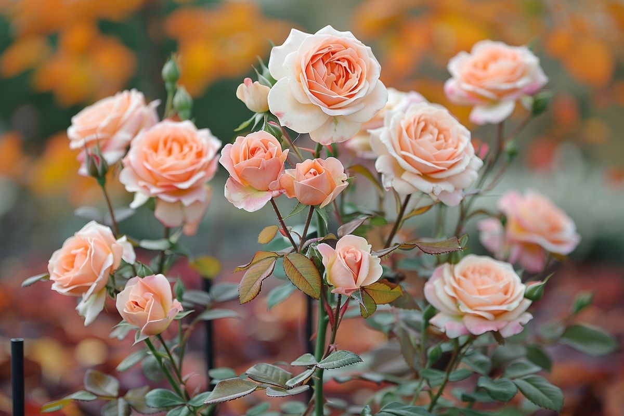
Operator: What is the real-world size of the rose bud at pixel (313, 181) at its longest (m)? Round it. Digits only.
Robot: 0.05
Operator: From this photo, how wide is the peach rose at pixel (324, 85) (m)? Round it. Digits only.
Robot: 0.09
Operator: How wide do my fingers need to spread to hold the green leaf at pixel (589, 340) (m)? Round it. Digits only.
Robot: 0.03
